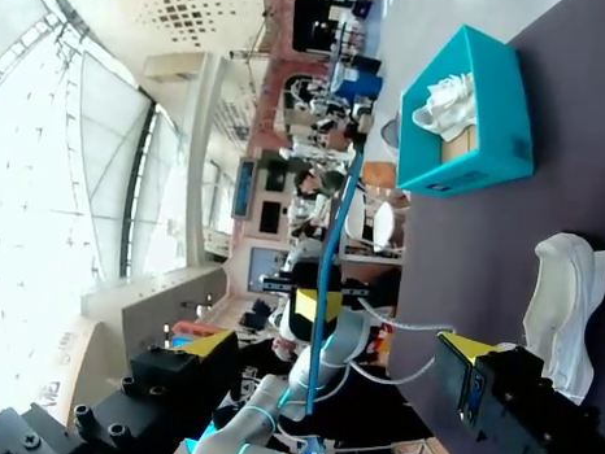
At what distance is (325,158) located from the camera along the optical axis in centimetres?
526.5

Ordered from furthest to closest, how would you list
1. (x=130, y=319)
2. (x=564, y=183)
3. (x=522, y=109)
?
(x=130, y=319)
(x=522, y=109)
(x=564, y=183)

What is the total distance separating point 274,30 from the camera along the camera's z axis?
5266 millimetres

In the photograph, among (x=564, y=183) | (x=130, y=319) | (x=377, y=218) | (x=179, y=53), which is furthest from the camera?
(x=179, y=53)

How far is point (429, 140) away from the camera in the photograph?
0.71 meters

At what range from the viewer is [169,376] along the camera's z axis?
0.07m

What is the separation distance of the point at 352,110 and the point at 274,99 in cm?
253.9

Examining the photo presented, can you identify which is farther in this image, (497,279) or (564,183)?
(497,279)

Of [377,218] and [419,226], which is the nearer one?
[419,226]

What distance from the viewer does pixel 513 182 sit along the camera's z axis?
40.8 centimetres

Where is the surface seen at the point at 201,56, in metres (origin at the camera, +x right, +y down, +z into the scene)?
(-2.775, -4.441, 5.817)

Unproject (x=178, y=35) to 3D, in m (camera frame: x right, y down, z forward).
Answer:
(-3.271, -4.746, 5.080)

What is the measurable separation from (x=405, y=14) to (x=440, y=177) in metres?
4.12

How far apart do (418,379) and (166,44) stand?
315.71 inches

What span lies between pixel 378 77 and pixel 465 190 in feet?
14.55

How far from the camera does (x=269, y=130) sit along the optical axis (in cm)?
673.4

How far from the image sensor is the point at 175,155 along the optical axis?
7109 mm

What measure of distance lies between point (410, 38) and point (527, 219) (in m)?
3.65

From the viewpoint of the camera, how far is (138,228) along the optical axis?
6.54 meters

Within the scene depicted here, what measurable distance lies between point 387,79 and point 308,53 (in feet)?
10.16

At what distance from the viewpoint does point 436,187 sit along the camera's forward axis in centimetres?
60.0

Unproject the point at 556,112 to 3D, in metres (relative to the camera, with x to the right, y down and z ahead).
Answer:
(0.420, -0.207, 0.281)

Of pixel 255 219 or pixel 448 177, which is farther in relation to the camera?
pixel 255 219
